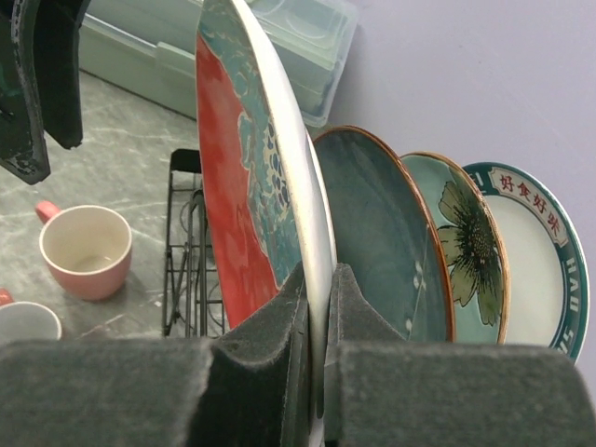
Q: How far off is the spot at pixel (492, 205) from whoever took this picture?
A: Approx. 31.9 centimetres.
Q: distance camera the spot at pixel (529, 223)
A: Approx. 28.4 centimetres.
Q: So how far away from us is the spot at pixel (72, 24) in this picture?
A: Approx. 27.9 centimetres.
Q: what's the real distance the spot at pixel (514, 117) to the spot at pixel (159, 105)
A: Approx. 55.8 centimetres.
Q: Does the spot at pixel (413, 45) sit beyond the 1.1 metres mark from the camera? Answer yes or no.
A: No.
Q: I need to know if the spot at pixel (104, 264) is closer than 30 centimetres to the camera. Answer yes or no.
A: No.
